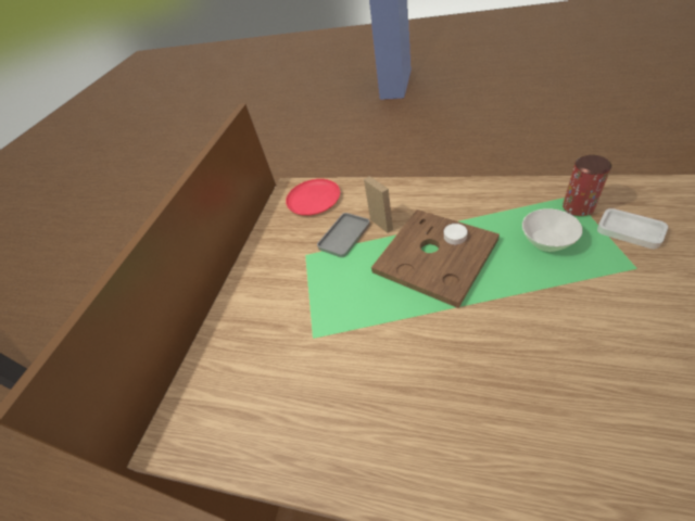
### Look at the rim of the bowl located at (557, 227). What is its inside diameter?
around 0.110 m

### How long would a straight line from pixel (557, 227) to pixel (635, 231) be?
around 0.148 m

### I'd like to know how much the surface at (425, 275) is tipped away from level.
around 0 deg

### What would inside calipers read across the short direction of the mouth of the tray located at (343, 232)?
around 0.076 m

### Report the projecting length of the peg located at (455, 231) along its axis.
around 0.017 m

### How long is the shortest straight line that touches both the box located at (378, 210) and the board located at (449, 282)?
around 0.027 m

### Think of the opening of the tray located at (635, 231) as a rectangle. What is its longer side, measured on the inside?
around 0.102 m

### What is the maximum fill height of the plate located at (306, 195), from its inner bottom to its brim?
around 0.012 m

